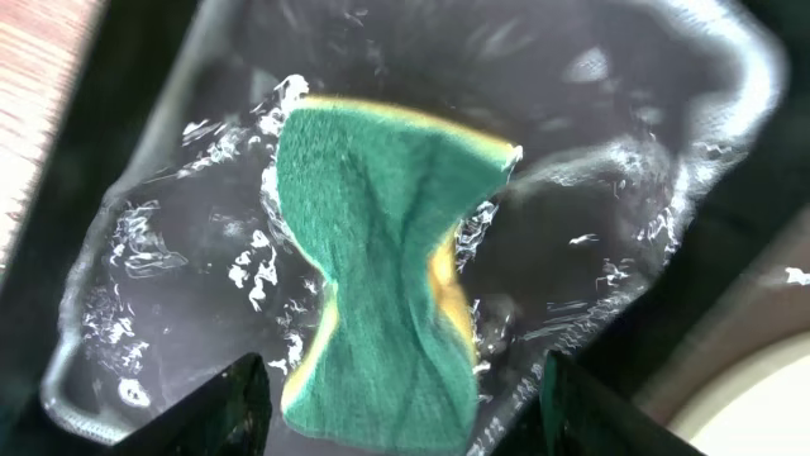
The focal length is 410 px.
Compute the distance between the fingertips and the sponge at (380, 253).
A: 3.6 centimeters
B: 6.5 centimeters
A
